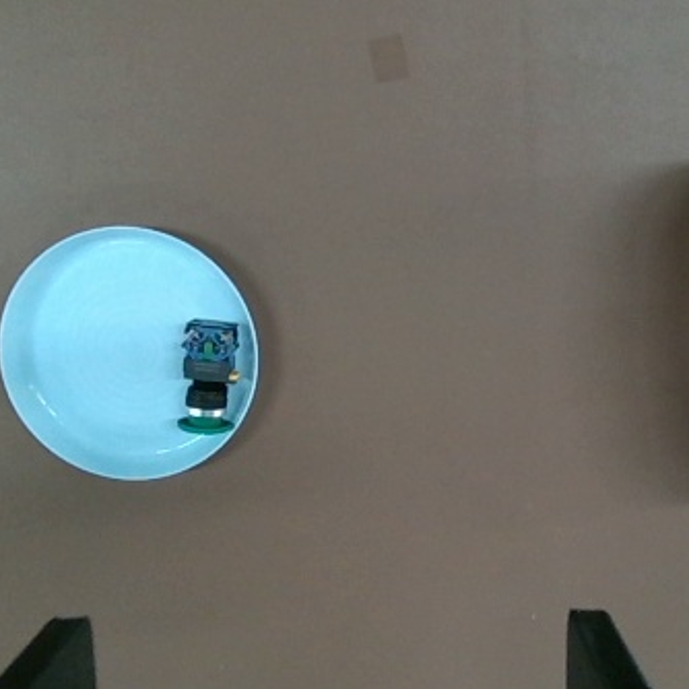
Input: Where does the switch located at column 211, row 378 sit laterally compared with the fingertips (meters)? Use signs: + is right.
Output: -0.112
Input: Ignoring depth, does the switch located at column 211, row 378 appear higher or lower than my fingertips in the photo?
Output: higher
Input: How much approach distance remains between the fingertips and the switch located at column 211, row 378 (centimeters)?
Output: 39.2
